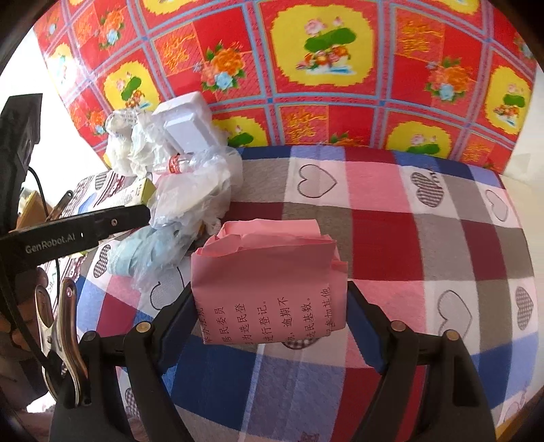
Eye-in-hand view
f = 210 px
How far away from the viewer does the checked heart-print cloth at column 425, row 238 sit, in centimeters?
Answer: about 17.7cm
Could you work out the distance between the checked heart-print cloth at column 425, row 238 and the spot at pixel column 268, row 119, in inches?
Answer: about 9.9in
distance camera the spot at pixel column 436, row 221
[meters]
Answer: about 0.184m
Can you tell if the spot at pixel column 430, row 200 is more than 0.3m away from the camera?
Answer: nope
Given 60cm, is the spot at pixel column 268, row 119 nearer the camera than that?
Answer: yep
